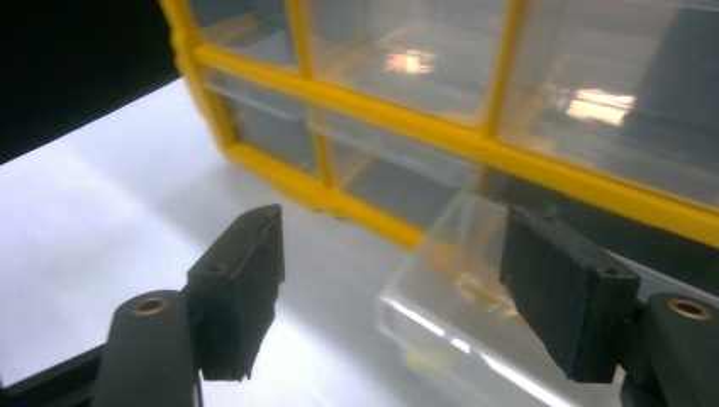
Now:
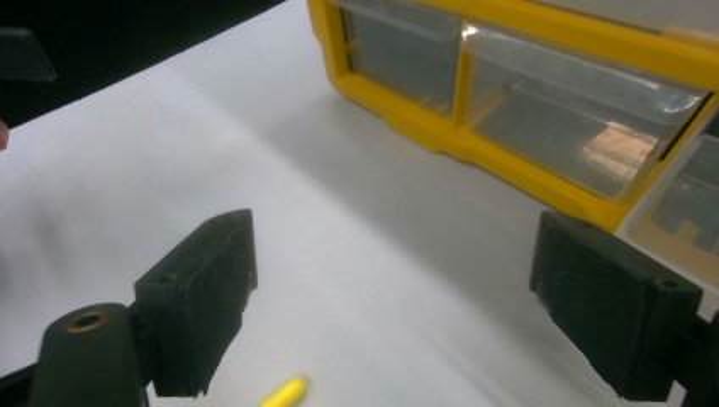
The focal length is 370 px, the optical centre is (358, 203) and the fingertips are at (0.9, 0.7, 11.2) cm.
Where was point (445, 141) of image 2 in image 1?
[321, 201]
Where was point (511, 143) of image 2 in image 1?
[371, 200]
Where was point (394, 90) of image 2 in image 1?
[276, 157]
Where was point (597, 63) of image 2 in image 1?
[404, 138]
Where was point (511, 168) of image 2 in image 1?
[373, 223]
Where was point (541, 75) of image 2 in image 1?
[368, 146]
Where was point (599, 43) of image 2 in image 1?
[398, 124]
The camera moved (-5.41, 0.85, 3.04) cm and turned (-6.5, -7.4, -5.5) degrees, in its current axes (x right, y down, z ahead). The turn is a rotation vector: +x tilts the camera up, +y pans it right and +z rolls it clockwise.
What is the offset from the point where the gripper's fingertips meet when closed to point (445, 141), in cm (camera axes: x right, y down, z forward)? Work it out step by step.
In image 1: (321, 201)
Lens distortion: small
With the camera's turn undone = (321, 201) rotated by (6.5, 7.4, 5.5) degrees = (371, 158)
Disparity in x = 371 - 445 = -74 px
Pixels from centre = 371 - 358 = 13 px
Depth = (focal length * move right - pixels from centre * move ahead) / disparity = (370 * (-5.41) - 13 * 3.04) / (-74) = (-2001.7 - 39.52) / (-74) = -2041.22 / (-74) = 27.6 cm
Right of the camera = (x - centre x) * depth / focal length = (445 - 358) * 27.6 / 370 = 6.5 cm
Down from the camera = (y - centre y) * depth / focal length = (141 - 203) * 27.6 / 370 = -4.6 cm
From the fingertips = (right, down, depth) - fingertips = (6.5, -4.6, 27.6) - (0.9, 0.7, 11.2) = (5.6, -5.3, 16.4) cm
If I closed now, would that point be between the fingertips? no
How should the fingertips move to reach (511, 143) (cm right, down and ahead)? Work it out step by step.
In image 1: (371, 200)
Lens distortion: small
With the camera's turn undone = (371, 200) rotated by (6.5, 7.4, 5.5) degrees = (422, 161)
Disparity in x = 422 - 511 = -89 px
Pixels from centre = 422 - 358 = 64 px
Depth = (focal length * move right - pixels from centre * move ahead) / disparity = (370 * (-5.41) - 64 * 3.04) / (-89) = (-2001.7 - 194.56) / (-89) = -2196.26 / (-89) = 24.7 cm
Right of the camera = (x - centre x) * depth / focal length = (511 - 358) * 24.7 / 370 = 10.2 cm
Down from the camera = (y - centre y) * depth / focal length = (143 - 203) * 24.7 / 370 = -4.0 cm
From the fingertips = (right, down, depth) - fingertips = (10.2, -4.0, 24.7) - (0.9, 0.7, 11.2) = (9.3, -4.7, 13.5) cm
If I closed now, would that point be between the fingertips? no
